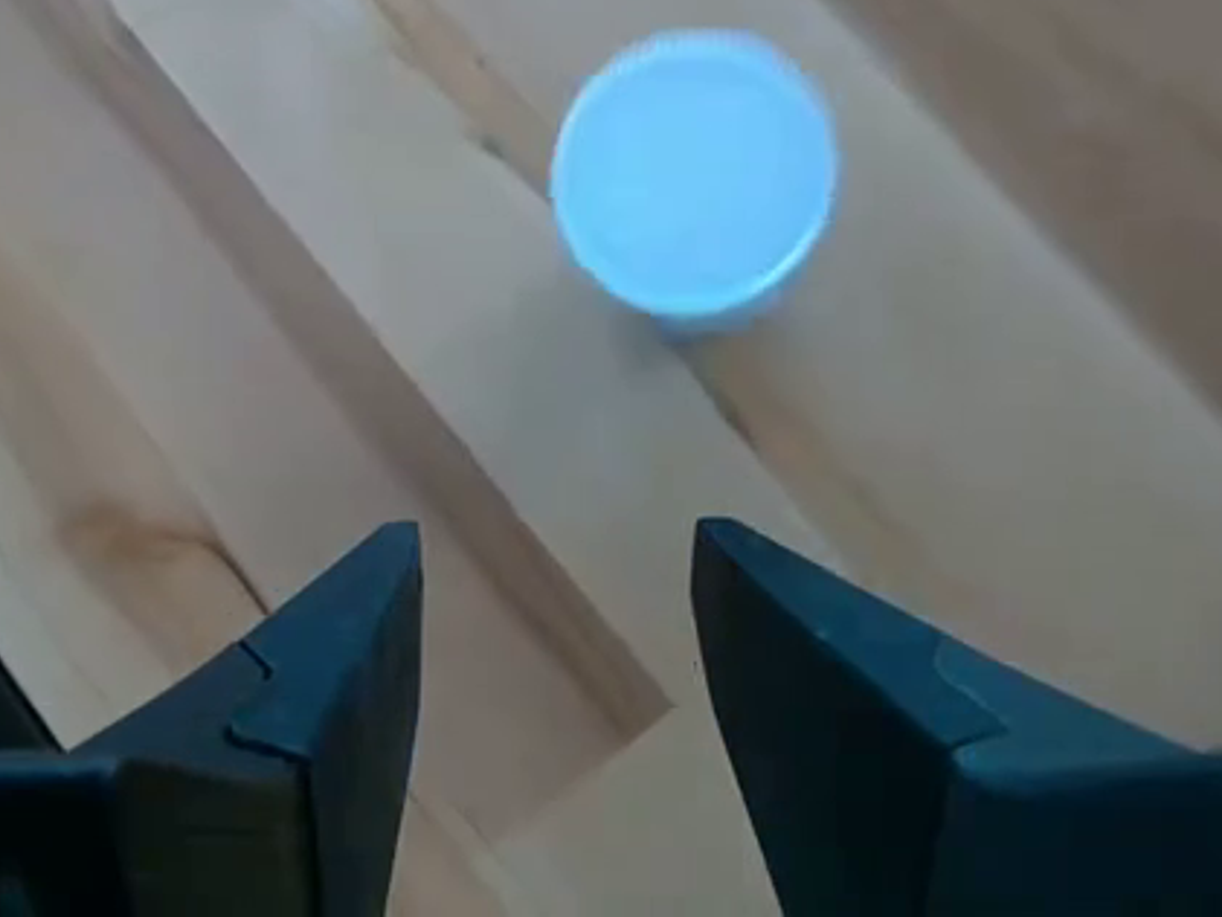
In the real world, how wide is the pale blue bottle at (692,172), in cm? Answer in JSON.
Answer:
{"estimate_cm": 2.7}
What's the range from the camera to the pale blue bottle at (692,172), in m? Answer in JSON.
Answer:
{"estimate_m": 0.089}
